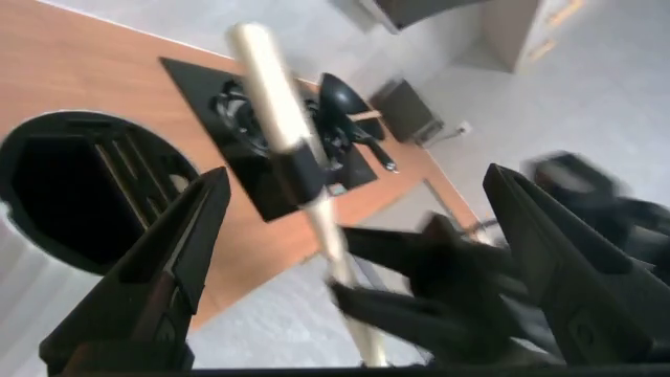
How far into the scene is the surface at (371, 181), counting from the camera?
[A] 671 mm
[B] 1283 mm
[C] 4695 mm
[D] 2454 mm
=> B
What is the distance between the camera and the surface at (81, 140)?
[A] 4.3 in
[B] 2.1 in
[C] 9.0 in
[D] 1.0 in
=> C
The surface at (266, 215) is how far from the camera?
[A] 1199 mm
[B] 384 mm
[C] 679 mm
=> C
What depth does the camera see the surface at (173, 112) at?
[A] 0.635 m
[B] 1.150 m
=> A
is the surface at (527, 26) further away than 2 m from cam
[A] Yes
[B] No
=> B
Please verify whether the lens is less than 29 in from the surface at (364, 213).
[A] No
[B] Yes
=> A
